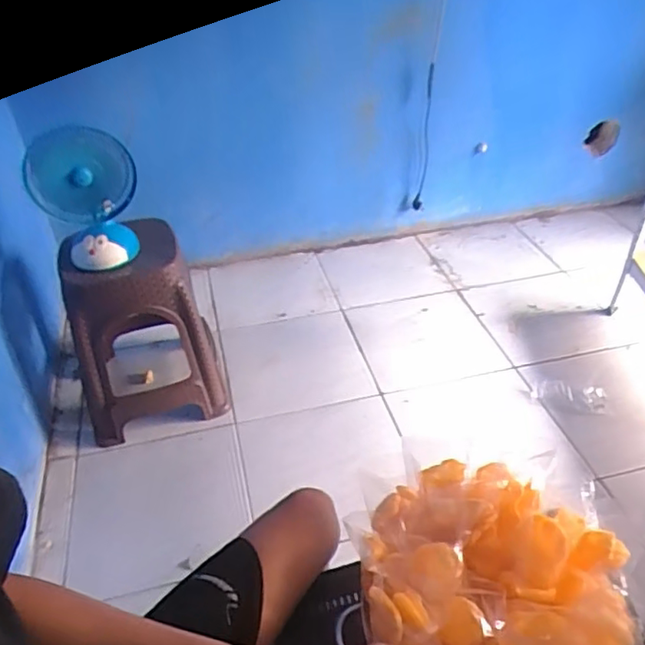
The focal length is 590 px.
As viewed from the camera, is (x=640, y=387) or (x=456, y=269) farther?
(x=456, y=269)

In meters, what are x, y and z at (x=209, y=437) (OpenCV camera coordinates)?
(-0.305, 0.309, 1.599)

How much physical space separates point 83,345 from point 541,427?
4.041ft

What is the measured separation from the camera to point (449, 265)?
2236 millimetres

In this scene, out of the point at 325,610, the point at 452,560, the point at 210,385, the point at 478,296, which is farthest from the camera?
the point at 478,296

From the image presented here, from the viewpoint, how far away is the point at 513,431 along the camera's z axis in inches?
64.15

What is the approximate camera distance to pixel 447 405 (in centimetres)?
167.1

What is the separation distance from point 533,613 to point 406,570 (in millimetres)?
132

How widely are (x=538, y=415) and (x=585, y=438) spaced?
0.133 m

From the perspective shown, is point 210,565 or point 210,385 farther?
point 210,385

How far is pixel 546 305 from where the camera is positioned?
202.4 cm

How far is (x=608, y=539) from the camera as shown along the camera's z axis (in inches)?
25.60

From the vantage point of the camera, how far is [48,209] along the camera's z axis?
1.338 metres

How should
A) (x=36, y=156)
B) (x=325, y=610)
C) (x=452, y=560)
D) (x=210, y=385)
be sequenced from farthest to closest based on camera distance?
(x=210, y=385) > (x=36, y=156) > (x=325, y=610) > (x=452, y=560)

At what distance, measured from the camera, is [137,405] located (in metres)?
1.568

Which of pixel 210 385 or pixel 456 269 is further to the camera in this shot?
pixel 456 269

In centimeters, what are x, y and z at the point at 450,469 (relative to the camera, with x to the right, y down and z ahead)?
(16.4, 18.8, 75.9)

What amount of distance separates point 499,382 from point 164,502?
0.981 meters

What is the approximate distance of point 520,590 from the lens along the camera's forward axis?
0.641 m

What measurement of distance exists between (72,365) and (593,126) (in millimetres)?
2122

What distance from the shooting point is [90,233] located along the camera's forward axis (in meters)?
1.401

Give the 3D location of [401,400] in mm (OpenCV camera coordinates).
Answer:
(224, 222, 1690)

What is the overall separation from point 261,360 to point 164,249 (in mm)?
741
